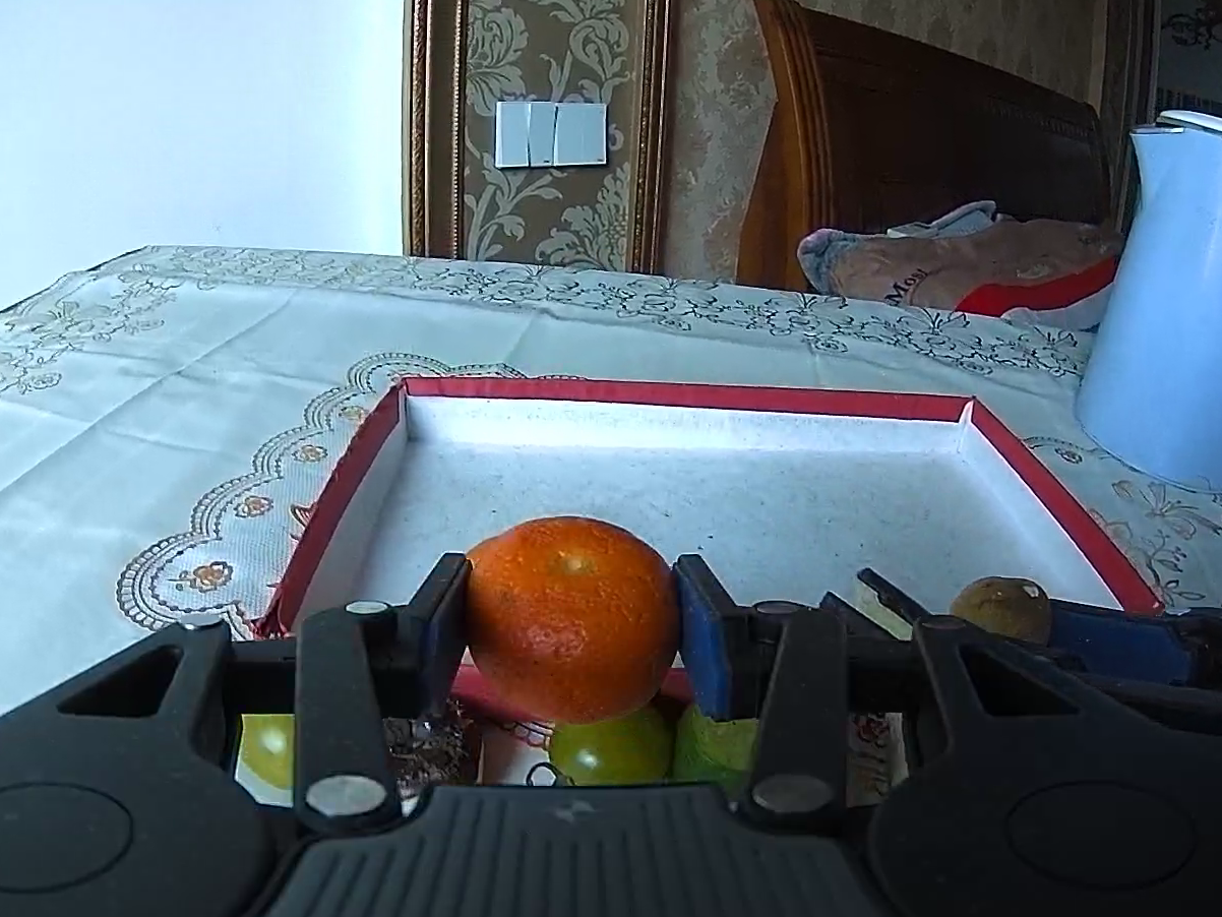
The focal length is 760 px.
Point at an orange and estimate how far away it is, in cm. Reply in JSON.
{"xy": [569, 632], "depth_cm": 12.7}
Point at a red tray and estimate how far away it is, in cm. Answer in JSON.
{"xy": [1039, 471], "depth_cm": 32.0}
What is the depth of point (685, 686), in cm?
20.9
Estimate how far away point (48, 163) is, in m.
0.734
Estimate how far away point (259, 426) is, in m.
0.396
